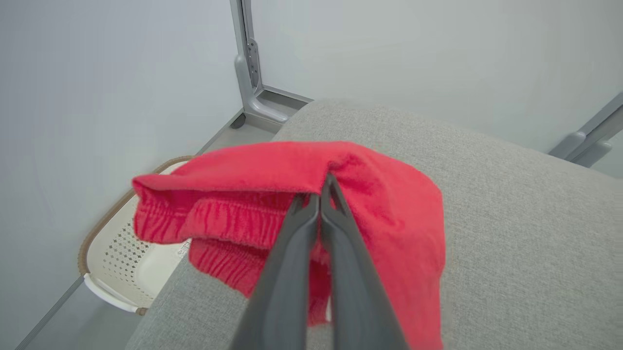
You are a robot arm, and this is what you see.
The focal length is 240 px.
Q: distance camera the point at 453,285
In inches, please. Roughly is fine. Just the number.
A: 8
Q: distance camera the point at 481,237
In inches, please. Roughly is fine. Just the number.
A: 10
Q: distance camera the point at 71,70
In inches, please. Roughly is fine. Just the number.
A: 13
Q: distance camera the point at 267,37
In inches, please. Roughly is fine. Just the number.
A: 29
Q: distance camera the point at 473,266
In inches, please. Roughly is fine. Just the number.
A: 9
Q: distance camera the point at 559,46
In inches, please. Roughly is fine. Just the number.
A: 19
